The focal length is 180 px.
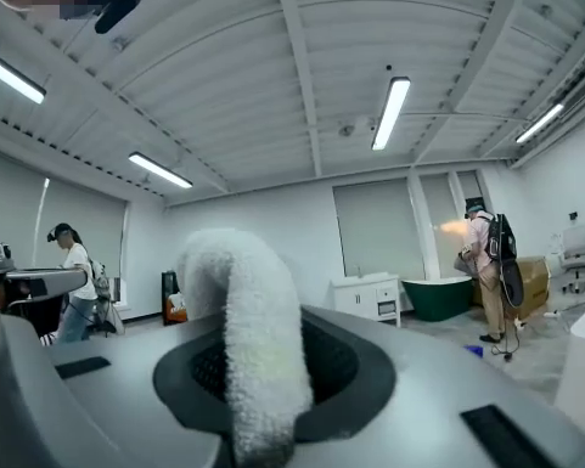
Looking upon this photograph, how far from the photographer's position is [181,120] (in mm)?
1817

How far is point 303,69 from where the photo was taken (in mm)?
1250

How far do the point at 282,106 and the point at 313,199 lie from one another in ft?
6.595

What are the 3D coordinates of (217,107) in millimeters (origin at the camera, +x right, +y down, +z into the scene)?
(-875, -1478, 1741)

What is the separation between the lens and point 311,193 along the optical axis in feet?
11.987

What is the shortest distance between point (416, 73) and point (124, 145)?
13.360ft

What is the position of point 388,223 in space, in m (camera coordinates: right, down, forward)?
(1.891, -0.184, 3.432)

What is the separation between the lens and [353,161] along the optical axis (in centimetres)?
336.7

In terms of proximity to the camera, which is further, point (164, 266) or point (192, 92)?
point (164, 266)

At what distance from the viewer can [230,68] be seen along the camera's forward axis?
1.282m

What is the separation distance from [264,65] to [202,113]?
98.4 cm

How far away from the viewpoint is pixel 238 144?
2512mm

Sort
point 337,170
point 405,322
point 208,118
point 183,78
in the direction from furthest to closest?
point 337,170
point 405,322
point 208,118
point 183,78

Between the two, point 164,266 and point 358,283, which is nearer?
point 358,283

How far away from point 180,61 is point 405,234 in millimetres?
4291

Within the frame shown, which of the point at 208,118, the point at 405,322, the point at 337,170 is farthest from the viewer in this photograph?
the point at 337,170

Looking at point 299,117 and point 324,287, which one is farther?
point 324,287

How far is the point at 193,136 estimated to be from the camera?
2.158 m

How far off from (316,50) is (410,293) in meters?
3.618

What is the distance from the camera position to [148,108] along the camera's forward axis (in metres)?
1.480

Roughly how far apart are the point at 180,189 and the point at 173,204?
564mm

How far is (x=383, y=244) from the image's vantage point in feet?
11.178

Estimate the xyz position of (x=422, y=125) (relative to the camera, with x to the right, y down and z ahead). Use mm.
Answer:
(2140, -1664, 2336)
